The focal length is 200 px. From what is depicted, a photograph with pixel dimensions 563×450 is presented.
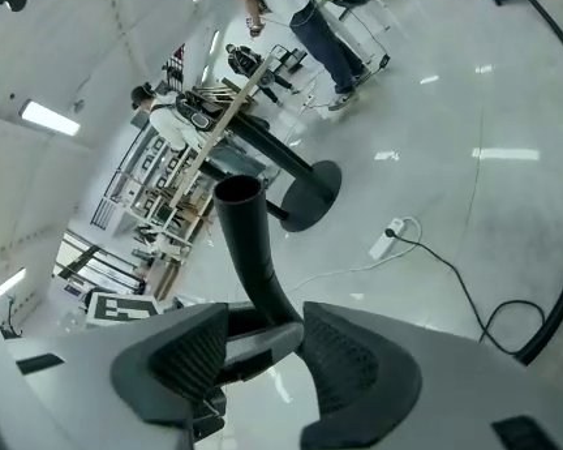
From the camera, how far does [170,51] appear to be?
2.920 meters

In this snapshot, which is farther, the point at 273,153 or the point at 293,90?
the point at 293,90

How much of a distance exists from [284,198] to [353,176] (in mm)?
659

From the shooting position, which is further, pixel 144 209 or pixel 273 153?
pixel 144 209

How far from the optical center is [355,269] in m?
0.851

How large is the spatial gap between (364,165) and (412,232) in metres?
0.534

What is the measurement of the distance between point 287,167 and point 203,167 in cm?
52.3

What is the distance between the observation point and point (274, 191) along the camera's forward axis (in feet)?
6.195

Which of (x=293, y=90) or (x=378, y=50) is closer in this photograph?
(x=378, y=50)

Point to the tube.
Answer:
(246, 235)

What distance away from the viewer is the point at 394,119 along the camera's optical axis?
1.027m

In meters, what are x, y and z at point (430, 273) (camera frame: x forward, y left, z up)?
(0.598, -0.512, -0.172)

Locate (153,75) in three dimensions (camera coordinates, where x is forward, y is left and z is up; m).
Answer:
(2.990, 2.688, 3.174)

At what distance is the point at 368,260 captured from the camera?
82.1cm

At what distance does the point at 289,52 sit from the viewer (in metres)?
4.052

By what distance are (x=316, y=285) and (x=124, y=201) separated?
3.974m

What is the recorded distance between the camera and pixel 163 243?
3.518 metres

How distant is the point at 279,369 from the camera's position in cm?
87.8
